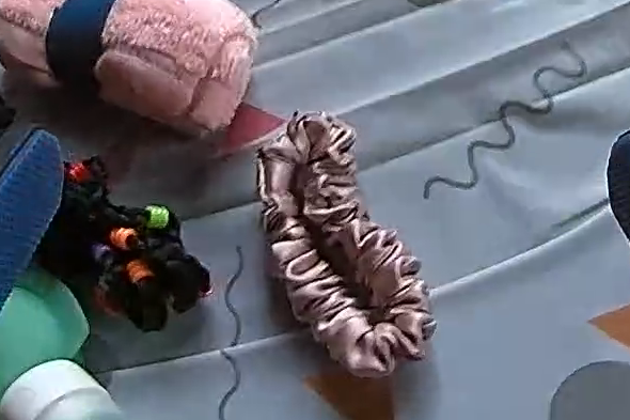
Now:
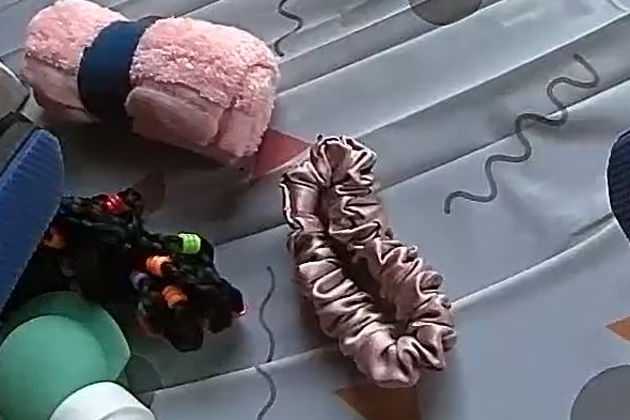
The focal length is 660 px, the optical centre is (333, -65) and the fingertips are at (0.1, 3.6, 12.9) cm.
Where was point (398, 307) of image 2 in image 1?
[375, 293]
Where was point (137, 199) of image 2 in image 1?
[102, 168]
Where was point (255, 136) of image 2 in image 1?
[229, 108]
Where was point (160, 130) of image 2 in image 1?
[130, 98]
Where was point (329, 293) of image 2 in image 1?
[303, 275]
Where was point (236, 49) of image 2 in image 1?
[216, 17]
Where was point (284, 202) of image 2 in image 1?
[258, 178]
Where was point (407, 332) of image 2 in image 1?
[385, 319]
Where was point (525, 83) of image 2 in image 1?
[511, 70]
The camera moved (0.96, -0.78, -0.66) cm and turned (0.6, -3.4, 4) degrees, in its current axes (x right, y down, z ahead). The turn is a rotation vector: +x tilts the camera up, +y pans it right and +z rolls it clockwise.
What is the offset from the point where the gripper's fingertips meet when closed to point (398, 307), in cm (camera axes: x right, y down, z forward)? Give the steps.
Match in image 1: (375, 293)
Lens distortion: noticeable, but triangulation still works here
With the camera's turn undone = (375, 293) rotated by (-0.6, 3.4, -4) degrees = (440, 299)
Shift in x = 440 − 398 = 42 px
Pixels from centre = 440 − 333 = 107 px
Depth = (focal length × move right − pixels from centre × move ahead) ÷ shift = (660 × 0.96 − 107 × (-0.66)) ÷ 42 = (633.6 − (-70.62)) ÷ 42 = 704.22 ÷ 42 = 16.8 cm
Right of the camera ≈ 1.9 cm
Down from the camera ≈ 10.8 cm
Offset = (right, down, depth) − fingertips = (1.9, 10.8, 16.8) − (0.1, 3.6, 12.9) = (1.8, 7.2, 3.9) cm
Between the fingers? no
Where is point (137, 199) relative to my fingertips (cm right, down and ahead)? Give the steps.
Match in image 1: (102, 168)
Lens distortion: noticeable, but triangulation still works here
With the camera's turn undone = (102, 168) rotated by (-0.6, 3.4, -4) degrees = (161, 186)
Shift in x = 161 − 137 = 24 px
Pixels from centre = 161 − 333 = -172 px
Depth = (focal length × move right − pixels from centre × move ahead) ÷ shift = (660 × 0.96 − (-172) × (-0.66)) ÷ 24 = (633.6 − 113.52) ÷ 24 = 520.08 ÷ 24 = 21.7 cm
Right of the camera ≈ -7.1 cm
Down from the camera ≈ 9.5 cm
Offset = (right, down, depth) − fingertips = (-7.1, 9.5, 21.7) − (0.1, 3.6, 12.9) = (-7.2, 5.9, 8.8) cm
Between the fingers? no
